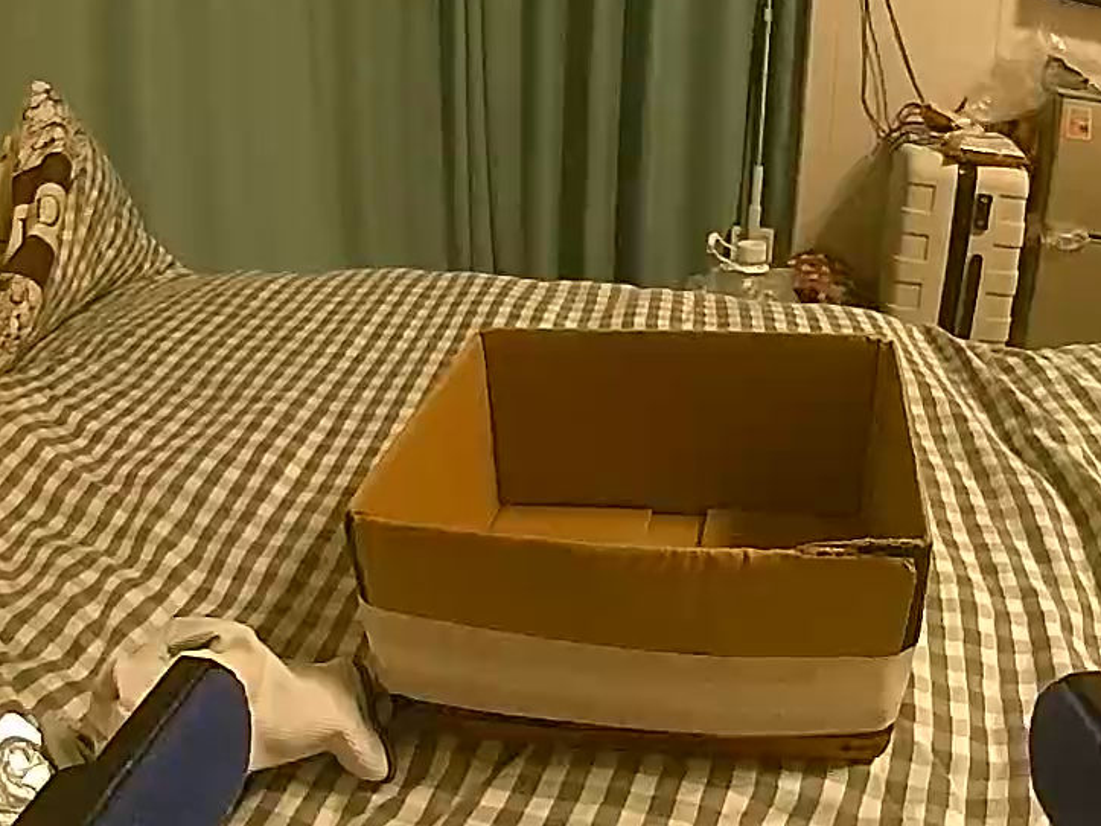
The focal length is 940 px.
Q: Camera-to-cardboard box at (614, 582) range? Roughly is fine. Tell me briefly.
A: 32 cm.
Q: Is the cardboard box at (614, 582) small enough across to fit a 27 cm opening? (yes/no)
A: Yes
